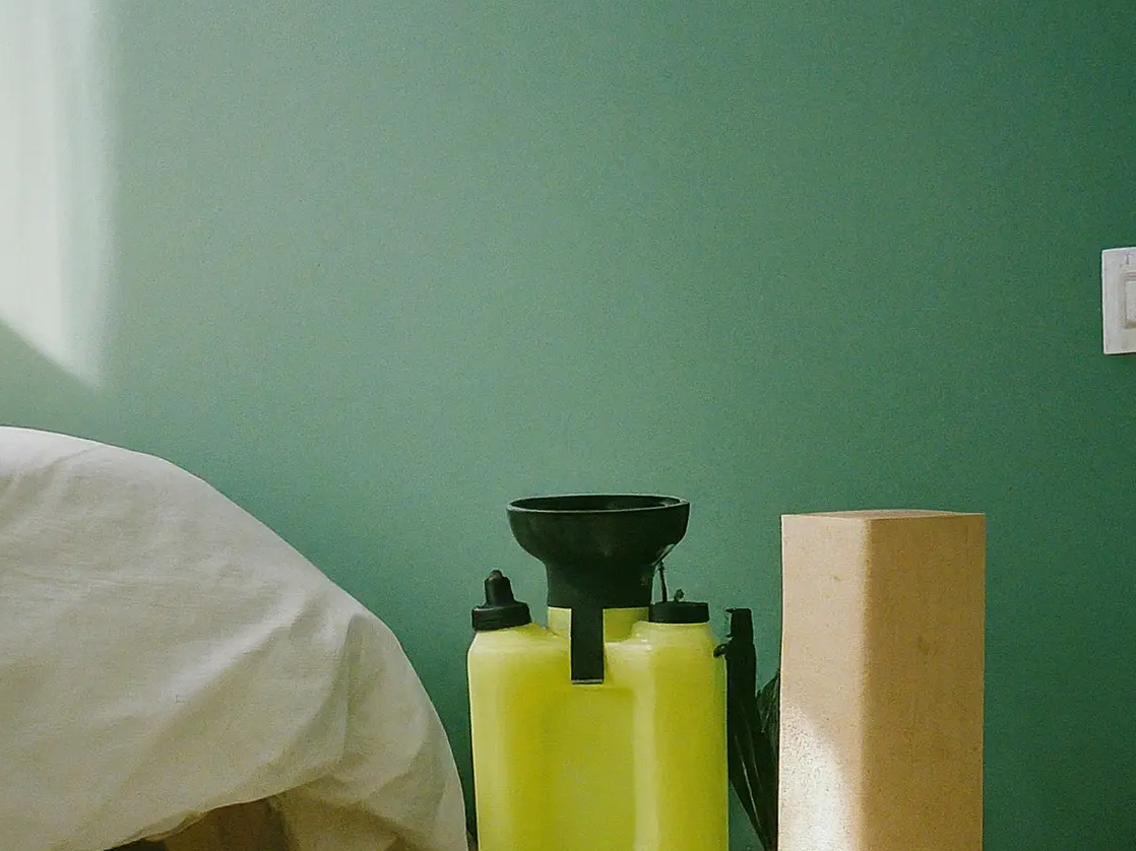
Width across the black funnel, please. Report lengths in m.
0.17
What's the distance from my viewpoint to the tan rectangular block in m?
1.94
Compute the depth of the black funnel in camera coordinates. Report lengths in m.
2.07
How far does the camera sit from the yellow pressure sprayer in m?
2.10
